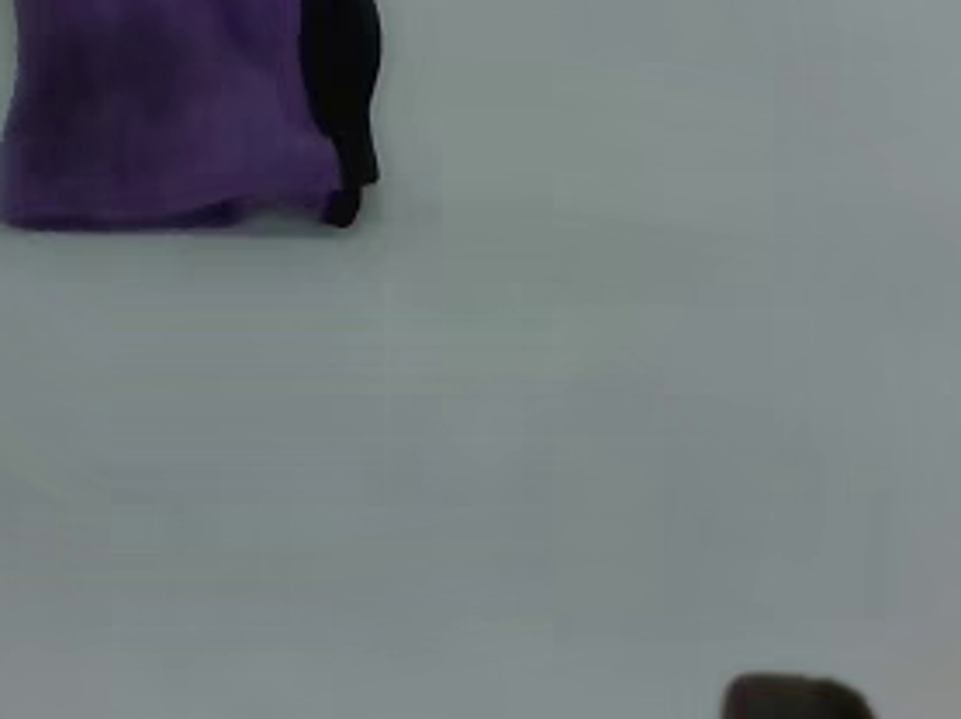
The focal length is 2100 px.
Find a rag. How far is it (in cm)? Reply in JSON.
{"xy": [167, 53], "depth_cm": 58.5}
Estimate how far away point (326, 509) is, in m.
0.522
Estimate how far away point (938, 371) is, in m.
0.540
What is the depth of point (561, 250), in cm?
56.1
